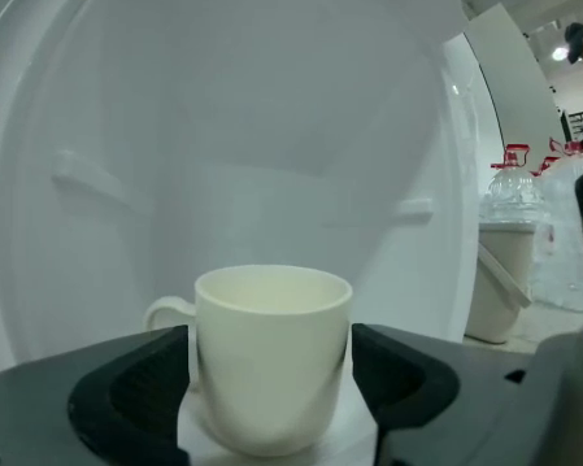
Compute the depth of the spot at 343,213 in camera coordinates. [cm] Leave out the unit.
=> 20.5
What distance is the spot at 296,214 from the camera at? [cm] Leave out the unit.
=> 22.5
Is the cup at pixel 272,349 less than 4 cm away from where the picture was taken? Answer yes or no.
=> no
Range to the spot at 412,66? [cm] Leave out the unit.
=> 12.8
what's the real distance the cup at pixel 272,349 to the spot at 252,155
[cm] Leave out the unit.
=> 20.1
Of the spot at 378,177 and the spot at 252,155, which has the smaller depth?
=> spot at 378,177
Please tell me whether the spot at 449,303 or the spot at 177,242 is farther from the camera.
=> spot at 177,242
